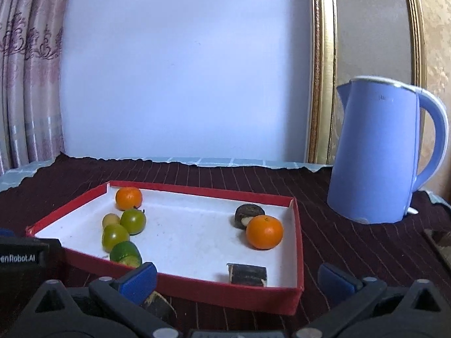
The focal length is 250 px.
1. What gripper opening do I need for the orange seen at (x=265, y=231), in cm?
4.2 cm.
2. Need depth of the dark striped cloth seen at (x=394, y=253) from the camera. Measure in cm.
26.8 cm.
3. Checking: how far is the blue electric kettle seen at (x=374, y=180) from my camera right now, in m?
0.328 m.
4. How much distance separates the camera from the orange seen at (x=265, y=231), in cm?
26.4 cm.
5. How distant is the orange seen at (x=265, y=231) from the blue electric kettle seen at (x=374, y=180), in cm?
20.0 cm.
